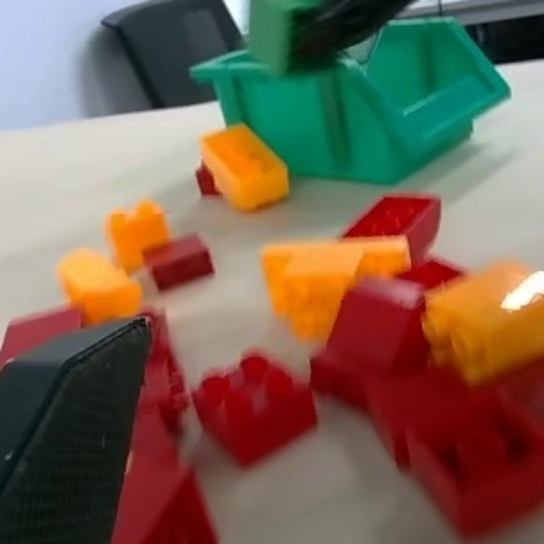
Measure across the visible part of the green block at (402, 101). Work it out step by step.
True size: about 17.2 cm
Opposite edges: (254, 129), (503, 82)
Apparent size = sqrt((503 - 254)^2 + (129 - 82)^2) = 253 px
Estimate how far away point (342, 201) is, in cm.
44.5
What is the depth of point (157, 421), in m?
0.24
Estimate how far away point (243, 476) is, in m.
0.23
